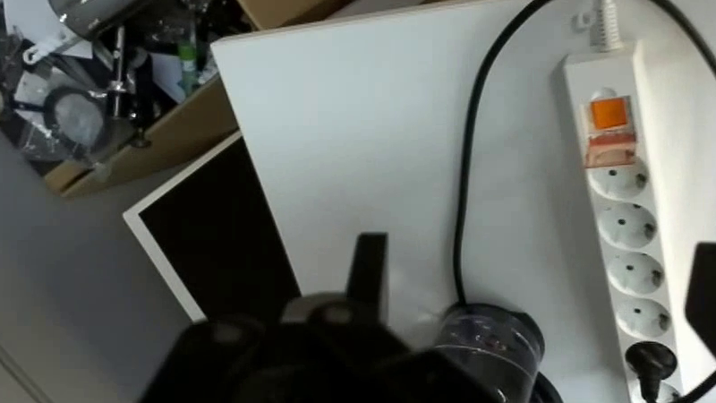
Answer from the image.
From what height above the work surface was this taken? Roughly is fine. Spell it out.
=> forty-six centimetres
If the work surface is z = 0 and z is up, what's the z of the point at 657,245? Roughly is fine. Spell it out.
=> four centimetres
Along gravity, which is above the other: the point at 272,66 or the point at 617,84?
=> the point at 617,84
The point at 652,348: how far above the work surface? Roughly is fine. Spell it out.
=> four centimetres
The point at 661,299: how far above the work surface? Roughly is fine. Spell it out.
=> four centimetres
